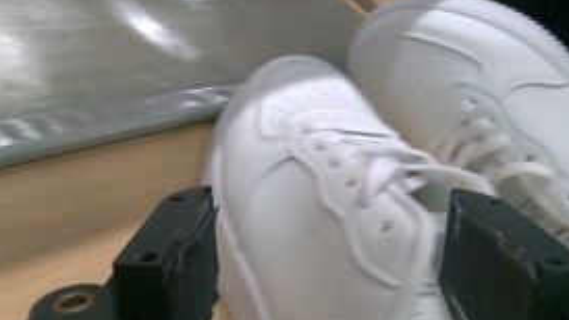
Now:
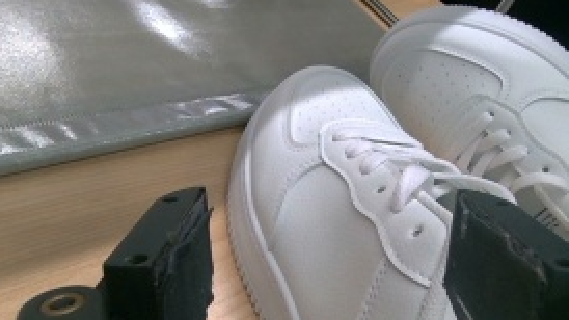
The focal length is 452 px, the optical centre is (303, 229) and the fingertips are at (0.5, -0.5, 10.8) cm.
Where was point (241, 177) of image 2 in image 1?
[211, 174]
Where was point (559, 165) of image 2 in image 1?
[543, 153]
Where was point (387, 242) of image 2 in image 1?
[354, 239]
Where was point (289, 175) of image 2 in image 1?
[259, 170]
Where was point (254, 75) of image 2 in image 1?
[229, 68]
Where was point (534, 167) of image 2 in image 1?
[517, 156]
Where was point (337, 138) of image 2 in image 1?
[308, 130]
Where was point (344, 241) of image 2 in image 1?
[312, 239]
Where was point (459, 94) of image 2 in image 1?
[440, 82]
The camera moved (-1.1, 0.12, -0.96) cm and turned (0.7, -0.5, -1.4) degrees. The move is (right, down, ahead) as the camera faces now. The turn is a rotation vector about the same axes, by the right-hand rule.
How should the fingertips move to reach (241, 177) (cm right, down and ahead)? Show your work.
Same point in image 1: (211, 174)
Lens distortion: small
With the camera's turn undone = (211, 174) rotated by (-0.7, 0.5, 1.4) degrees = (217, 178)
Parallax in x = 217 - 241 = -24 px
Pixels from centre = 217 - 303 = -86 px
Depth = (focal length × move right - pixels from centre × move ahead) / parallax = (452 × (-1.1) - (-86) × (-0.96)) / (-24) = (-497.2 - 82.56) / (-24) = -579.76 / (-24) = 24.2 cm
Right of the camera = (x - centre x) × depth / focal length = (241 - 303) × 24.2 / 452 = -3.3 cm
Down from the camera = (y - centre y) × depth / focal length = (177 - 229) × 24.2 / 452 = -2.8 cm
From the fingertips = (right, down, depth) - fingertips = (-3.3, -2.8, 24.2) - (0.5, -0.5, 10.8) = (-3.8, -2.3, 13.4) cm
Between the fingers? no
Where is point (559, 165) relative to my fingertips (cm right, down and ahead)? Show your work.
Same point in image 1: (543, 153)
Lens distortion: small
With the camera's turn undone = (543, 153) rotated by (-0.7, 0.5, 1.4) degrees = (549, 164)
Parallax in x = 549 - 559 = -10 px
Pixels from centre = 549 - 303 = 246 px
Depth = (focal length × move right - pixels from centre × move ahead) / parallax = (452 × (-1.1) - 246 × (-0.96)) / (-10) = (-497.2 - (-236.16)) / (-10) = -261.04 / (-10) = 26.1 cm
Right of the camera = (x - centre x) × depth / focal length = (559 - 303) × 26.1 / 452 = 14.8 cm
Down from the camera = (y - centre y) × depth / focal length = (165 - 229) × 26.1 / 452 = -3.7 cm
From the fingertips = (right, down, depth) - fingertips = (14.8, -3.7, 26.1) - (0.5, -0.5, 10.8) = (14.3, -3.2, 15.3) cm
Between the fingers? no
